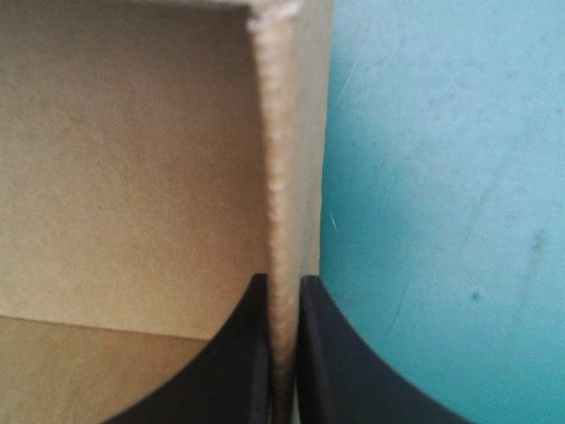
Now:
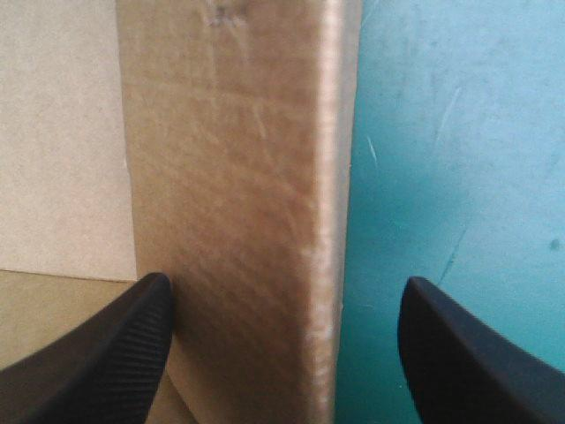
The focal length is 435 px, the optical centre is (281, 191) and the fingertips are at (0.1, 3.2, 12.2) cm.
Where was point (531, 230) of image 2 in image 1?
[456, 284]
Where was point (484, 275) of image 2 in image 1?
[424, 322]
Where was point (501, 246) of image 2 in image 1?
[435, 297]
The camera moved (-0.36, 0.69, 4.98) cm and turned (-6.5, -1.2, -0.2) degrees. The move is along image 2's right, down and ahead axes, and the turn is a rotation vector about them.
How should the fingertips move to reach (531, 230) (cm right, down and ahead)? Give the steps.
In image 1: (456, 284)
Lens distortion: small
With the camera's turn undone = (456, 284) rotated by (6.5, 1.2, 0.2) degrees = (463, 235)
Shift in x = 463 - 531 = -68 px
Pixels from centre = 463 - 281 = 182 px
Depth = (focal length * move right - pixels from centre * move ahead) / shift = (435 * (-0.36) - 182 * 4.98) / (-68) = (-156.6 - 906.36) / (-68) = -1062.96 / (-68) = 15.6 cm
Right of the camera: about 8.8 cm
Down from the camera: about 1.4 cm
Offset = (right, down, depth) - fingertips = (8.8, 1.4, 15.6) - (0.1, 3.2, 12.2) = (8.7, -1.8, 3.4) cm
Between the fingers? no
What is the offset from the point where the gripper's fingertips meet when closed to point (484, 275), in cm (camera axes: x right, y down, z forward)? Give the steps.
In image 1: (424, 322)
Lens distortion: small
With the camera's turn undone = (424, 322) rotated by (6.5, 1.2, 0.2) degrees = (430, 271)
Shift in x = 430 - 484 = -54 px
Pixels from centre = 430 - 281 = 149 px
Depth = (focal length * move right - pixels from centre * move ahead) / shift = (435 * (-0.36) - 149 * 4.98) / (-54) = (-156.6 - 742.02) / (-54) = -898.62 / (-54) = 16.6 cm
Right of the camera = (x - centre x) * depth / focal length = (484 - 281) * 16.6 / 435 = 7.7 cm
Down from the camera = (y - centre y) * depth / focal length = (275 - 191) * 16.6 / 435 = 3.2 cm
Offset = (right, down, depth) - fingertips = (7.7, 3.2, 16.6) - (0.1, 3.2, 12.2) = (7.6, 0.0, 4.4) cm
Between the fingers? no
